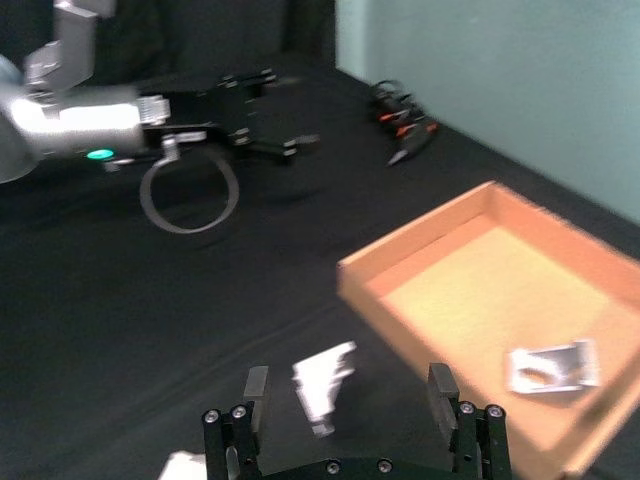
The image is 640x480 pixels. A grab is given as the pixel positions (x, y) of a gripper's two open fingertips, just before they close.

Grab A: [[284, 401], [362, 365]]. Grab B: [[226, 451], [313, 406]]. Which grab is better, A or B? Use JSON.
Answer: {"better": "A", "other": "finger_hits_object"}

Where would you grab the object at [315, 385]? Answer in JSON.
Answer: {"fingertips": [[279, 390], [351, 399]]}

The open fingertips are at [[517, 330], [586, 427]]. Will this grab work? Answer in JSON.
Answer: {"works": false, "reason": "blocked"}

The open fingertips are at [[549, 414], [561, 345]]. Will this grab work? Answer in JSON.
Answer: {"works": true}

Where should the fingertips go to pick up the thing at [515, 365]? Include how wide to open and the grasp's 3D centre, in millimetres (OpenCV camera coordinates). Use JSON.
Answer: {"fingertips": [[548, 417], [561, 342]], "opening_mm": 66, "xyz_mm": [168, 97, 277]}

